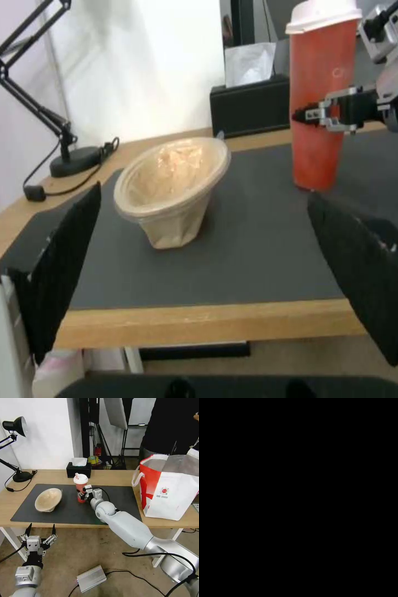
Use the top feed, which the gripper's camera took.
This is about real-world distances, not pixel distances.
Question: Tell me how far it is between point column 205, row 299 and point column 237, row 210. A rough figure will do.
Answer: 15 centimeters

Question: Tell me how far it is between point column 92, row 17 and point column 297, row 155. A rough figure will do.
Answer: 72 centimeters

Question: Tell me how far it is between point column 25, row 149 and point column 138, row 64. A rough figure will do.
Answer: 46 centimeters

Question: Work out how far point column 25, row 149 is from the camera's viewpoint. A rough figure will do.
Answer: 90 centimeters

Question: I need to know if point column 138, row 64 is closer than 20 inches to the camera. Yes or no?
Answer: no

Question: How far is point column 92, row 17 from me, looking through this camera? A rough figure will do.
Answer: 80 centimeters

